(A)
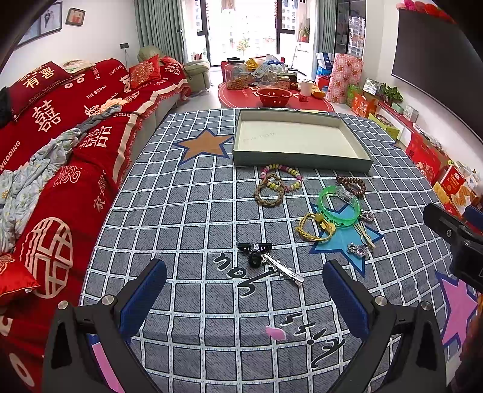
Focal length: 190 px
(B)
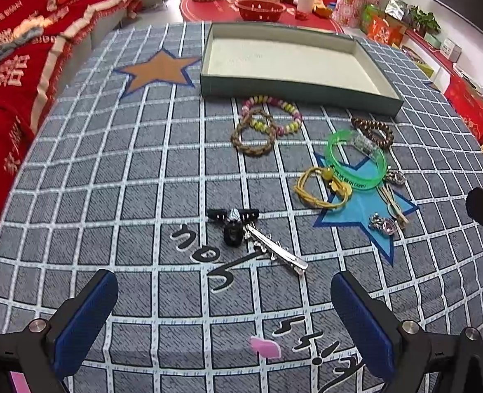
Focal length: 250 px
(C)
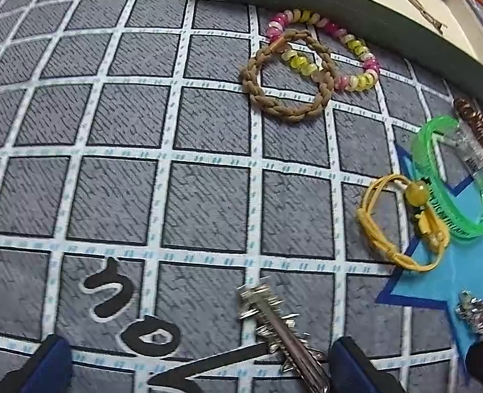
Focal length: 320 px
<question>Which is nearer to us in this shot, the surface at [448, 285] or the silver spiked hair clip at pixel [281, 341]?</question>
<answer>silver spiked hair clip at pixel [281, 341]</answer>
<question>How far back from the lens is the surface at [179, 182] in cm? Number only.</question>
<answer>12.9</answer>
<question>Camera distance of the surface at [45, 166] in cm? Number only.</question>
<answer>12.1</answer>
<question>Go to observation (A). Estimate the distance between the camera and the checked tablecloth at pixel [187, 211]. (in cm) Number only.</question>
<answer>28.1</answer>
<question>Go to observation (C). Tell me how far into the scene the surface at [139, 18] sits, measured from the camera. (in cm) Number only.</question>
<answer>16.5</answer>
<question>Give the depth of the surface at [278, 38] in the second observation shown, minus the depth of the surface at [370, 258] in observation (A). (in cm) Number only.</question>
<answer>19.5</answer>
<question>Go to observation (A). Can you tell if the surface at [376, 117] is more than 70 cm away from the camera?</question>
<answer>Yep</answer>
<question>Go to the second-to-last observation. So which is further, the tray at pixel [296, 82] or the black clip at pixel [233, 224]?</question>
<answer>tray</answer>
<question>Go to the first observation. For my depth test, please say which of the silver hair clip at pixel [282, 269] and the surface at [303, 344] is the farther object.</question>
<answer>silver hair clip at pixel [282, 269]</answer>
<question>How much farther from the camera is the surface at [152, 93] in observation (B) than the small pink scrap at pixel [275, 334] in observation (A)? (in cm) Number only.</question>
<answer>14.2</answer>
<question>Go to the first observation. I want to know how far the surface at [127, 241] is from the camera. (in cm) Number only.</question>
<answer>24.8</answer>
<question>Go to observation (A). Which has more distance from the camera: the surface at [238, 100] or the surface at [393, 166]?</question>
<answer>surface at [238, 100]</answer>
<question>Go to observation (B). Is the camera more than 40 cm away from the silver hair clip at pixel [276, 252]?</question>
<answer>Nope</answer>
